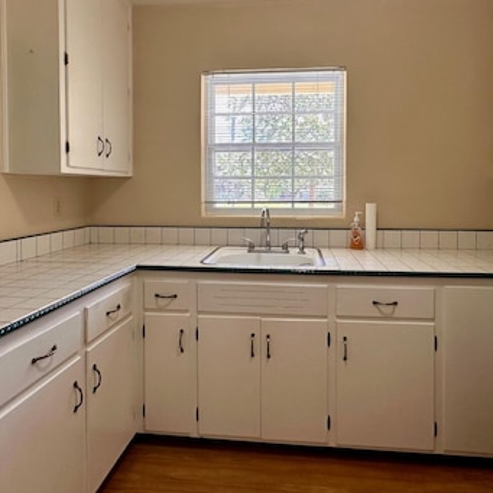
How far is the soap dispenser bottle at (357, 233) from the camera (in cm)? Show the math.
Opposite edges: (357, 211), (356, 250)
Physical size ≈ 22.6 cm
Size in the image = √((357 - 356)² + (250 - 211)²) = 39 px
Focal length ≈ 420 px
Distance from the camera = focal length × physical size / size in the image = 420 × 22.6 / 39 = 243.4 cm
